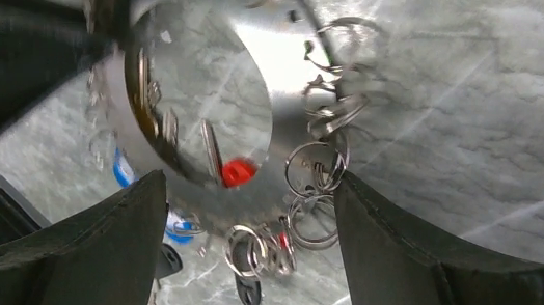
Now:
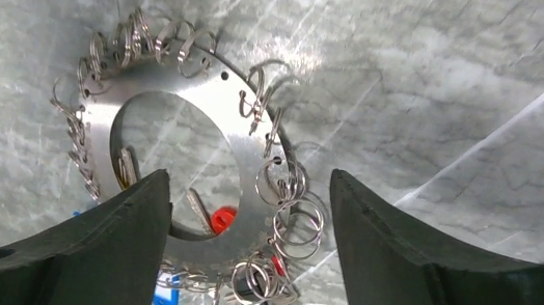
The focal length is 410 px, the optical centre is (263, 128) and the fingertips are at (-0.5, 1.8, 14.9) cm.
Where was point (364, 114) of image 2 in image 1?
[466, 100]
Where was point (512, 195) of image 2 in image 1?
out of view
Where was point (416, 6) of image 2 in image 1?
out of view
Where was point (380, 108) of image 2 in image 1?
[490, 92]
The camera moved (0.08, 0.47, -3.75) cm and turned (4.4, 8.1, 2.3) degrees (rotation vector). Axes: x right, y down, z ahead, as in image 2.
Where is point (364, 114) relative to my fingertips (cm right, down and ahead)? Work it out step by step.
In image 1: (466, 100)
Lens distortion: small
Corrected for the turn = (466, 100) rotated by (-4.4, -8.1, -2.3) degrees = (397, 126)
Parallax in x = 397 - 364 = 33 px
Pixels from centre = 397 - 263 = 134 px
Depth = (focal length · move right - pixels from centre · move ahead) / parallax = (410 · 0.08 - 134 · (-3.75)) / 33 = (32.8 - (-502.5)) / 33 = 535.3 / 33 = 16.2 cm
Right of the camera = (x - centre x) · depth / focal length = (364 - 263) · 16.2 / 410 = 4.0 cm
Down from the camera = (y - centre y) · depth / focal length = (114 - 128) · 16.2 / 410 = -0.6 cm
From the fingertips = (right, down, depth) - fingertips = (4.0, -0.6, 16.2) - (-0.5, 1.8, 14.9) = (4.5, -2.4, 1.3) cm
Between the fingers? no
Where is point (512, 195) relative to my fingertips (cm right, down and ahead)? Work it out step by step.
In image 1: out of view, so can't triangulate
Depth ≈ 14.7 cm
Right of the camera ≈ 9.1 cm
Down from the camera ≈ 2.4 cm
From the fingertips = (right, down, depth) - fingertips = (9.1, 2.4, 14.7) - (-0.5, 1.8, 14.9) = (9.6, 0.6, -0.2) cm
Between the fingers? no
